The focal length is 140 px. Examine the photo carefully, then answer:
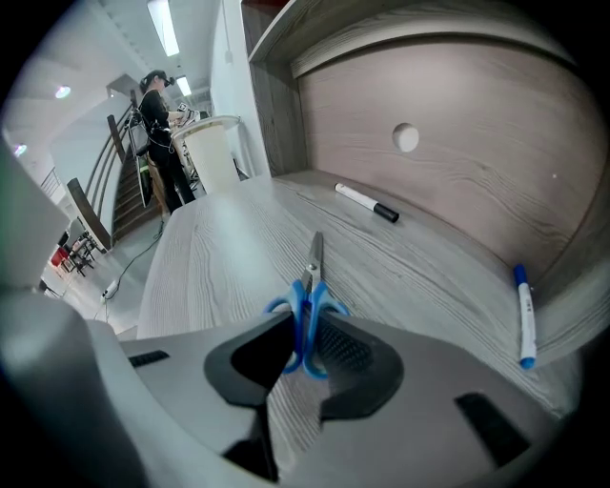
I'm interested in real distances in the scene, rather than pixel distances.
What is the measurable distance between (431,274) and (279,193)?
267 mm

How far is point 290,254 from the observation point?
152mm

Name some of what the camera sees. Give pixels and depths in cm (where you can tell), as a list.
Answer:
- black cap (387, 213): 16.0 cm
- blue pen (522, 315)

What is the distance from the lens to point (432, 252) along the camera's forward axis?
12.0 cm

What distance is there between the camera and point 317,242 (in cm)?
15.5

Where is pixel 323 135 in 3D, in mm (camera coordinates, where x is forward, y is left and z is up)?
(279, -45, 244)

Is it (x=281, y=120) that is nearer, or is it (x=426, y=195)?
(x=426, y=195)

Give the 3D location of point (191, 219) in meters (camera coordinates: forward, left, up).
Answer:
(0.262, 0.241, 0.052)

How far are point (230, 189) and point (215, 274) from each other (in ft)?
1.002

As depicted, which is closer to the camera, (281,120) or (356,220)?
(356,220)

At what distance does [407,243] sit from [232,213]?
0.886 feet

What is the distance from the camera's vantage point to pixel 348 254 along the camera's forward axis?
13.8 centimetres

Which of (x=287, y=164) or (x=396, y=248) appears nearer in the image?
(x=396, y=248)

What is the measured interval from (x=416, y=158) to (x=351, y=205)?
0.387 ft

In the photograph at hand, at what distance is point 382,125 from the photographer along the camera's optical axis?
0.166 m

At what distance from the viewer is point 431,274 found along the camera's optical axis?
10.3 centimetres

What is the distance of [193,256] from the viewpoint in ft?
0.567

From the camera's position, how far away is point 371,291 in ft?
0.349
